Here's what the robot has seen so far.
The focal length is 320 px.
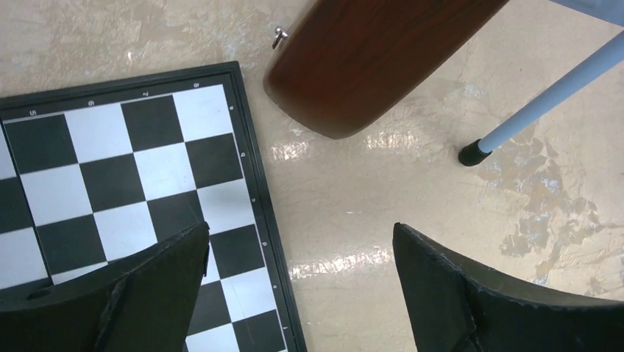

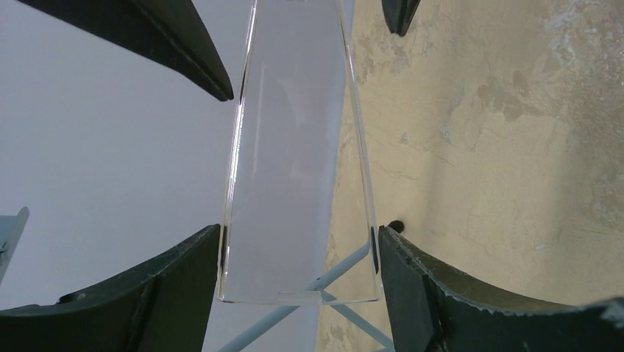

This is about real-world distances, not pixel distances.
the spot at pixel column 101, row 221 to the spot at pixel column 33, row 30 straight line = 28.2cm.
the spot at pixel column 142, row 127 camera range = 49.8cm.
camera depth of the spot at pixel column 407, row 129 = 43.6cm.
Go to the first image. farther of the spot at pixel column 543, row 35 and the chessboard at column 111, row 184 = The spot at pixel column 543, row 35.
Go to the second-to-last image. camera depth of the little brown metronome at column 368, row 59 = 14.5cm.
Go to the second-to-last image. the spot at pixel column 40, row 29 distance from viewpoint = 22.5cm.
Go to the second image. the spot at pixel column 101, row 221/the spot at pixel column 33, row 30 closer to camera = The spot at pixel column 33, row 30.
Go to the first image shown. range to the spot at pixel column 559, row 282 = 33.4cm.
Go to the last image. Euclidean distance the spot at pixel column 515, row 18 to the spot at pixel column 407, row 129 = 17.2cm.
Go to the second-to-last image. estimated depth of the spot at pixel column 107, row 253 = 22.1cm.
